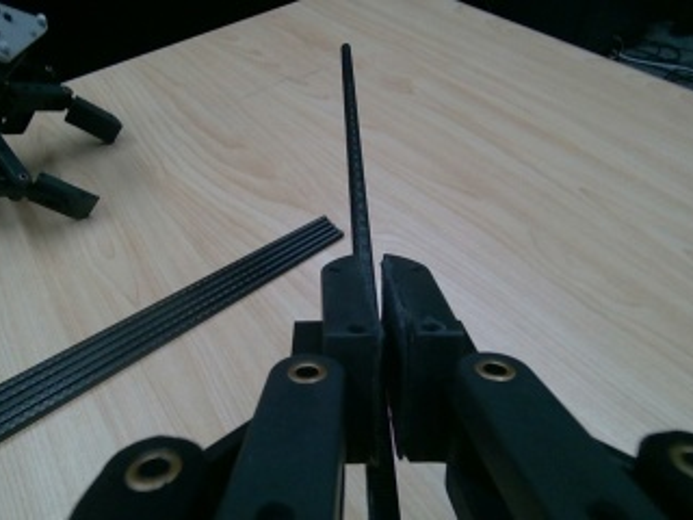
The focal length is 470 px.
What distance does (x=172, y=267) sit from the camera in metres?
0.302

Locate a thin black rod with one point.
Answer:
(356, 163)

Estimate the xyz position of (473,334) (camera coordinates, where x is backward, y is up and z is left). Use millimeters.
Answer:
(-264, -42, -70)

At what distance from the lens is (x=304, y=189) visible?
34.8cm

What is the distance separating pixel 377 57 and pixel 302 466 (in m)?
0.483

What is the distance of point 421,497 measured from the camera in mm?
210

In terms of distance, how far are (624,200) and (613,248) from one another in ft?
0.166

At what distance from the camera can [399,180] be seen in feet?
1.152

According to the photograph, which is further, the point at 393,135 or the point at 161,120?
the point at 161,120

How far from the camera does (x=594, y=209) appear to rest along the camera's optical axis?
32.6 cm

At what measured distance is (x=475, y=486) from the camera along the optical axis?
6.8 cm

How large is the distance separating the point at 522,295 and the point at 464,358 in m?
0.225

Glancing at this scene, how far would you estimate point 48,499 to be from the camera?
21.2 cm

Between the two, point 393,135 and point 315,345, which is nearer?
point 315,345

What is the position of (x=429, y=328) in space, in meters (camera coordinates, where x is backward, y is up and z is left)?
(-0.076, -0.011, -0.013)

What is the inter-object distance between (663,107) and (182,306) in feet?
1.372

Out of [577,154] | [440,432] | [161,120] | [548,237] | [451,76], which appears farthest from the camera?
[451,76]

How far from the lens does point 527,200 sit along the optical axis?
333 millimetres
